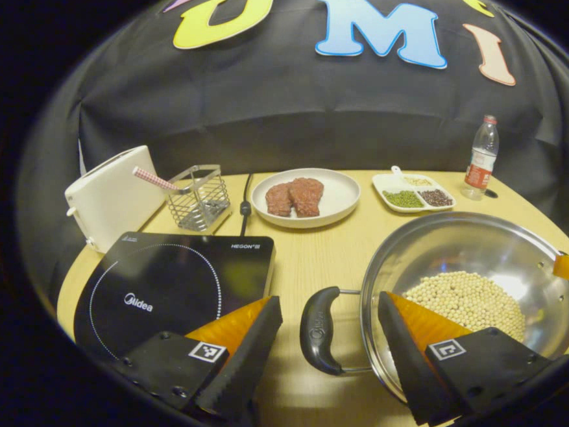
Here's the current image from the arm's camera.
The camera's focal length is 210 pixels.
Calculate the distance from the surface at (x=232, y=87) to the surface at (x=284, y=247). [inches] In the real scene, the surface at (x=232, y=87) and the surface at (x=284, y=247) are separated by 18.7 inches, point to point.
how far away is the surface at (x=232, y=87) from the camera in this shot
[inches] In camera coordinates, the surface at (x=232, y=87) has a depth of 17.5 inches.
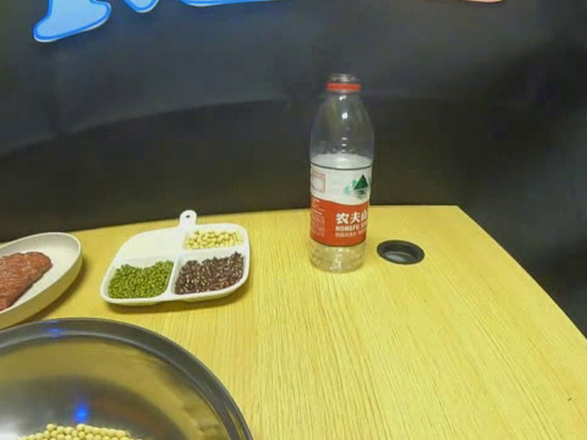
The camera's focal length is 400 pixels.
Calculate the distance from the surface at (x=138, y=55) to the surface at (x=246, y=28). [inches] In the real scene, the surface at (x=138, y=55) and the surface at (x=246, y=28) are separated by 5.6 inches, point to point.
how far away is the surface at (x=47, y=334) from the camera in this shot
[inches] In camera coordinates, the surface at (x=47, y=334) has a depth of 8.7 inches.
